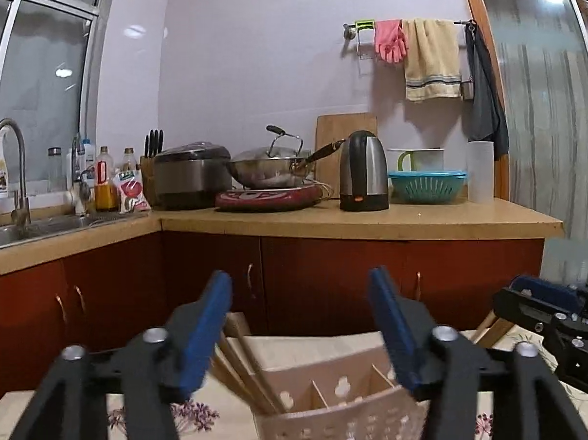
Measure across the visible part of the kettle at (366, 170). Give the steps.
Real size ~ 14.1 cm
Endpoints: (340, 170), (387, 170)
Size in pixels = 387 - 340 = 47 px
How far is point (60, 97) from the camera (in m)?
1.064
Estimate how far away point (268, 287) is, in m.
0.781
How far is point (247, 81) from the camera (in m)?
1.361
